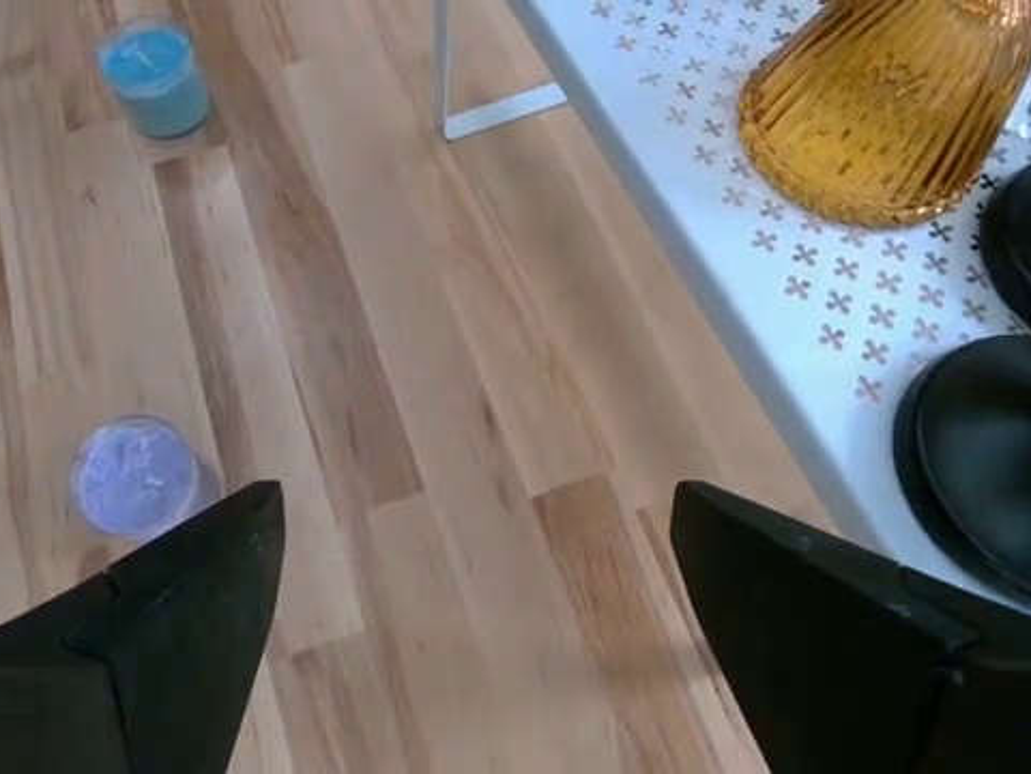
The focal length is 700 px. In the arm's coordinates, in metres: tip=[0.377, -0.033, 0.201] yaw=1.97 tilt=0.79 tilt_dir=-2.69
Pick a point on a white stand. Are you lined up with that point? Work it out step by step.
White stand: pixel (486, 117)
Going straight down, the gripper lands at: (480, 636)
Offset right in the picture ≈ 0.012 m
Offset up in the picture ≈ 0.287 m
Picture right, in the arm's axes = (cos(yaw), sin(yaw)) = (cos(1.97), sin(1.97)) = (-0.389, 0.921)
Picture up, in the arm's axes = (-sin(yaw), cos(yaw)) = (-0.921, -0.389)
Move = offset right * picture right + offset up * picture up = 0.012 * (-0.389, 0.921) + 0.287 * (-0.921, -0.389) = (-0.269, -0.101) m
Target = tip + move = (0.377, -0.033) + (-0.269, -0.101) = (0.108, -0.134) m
Length of the move = sqrt((-0.269)^2 + (-0.101)^2) = 0.287 m
Lined up (within 0.02 m)? 0.287 >= 0.02, so no
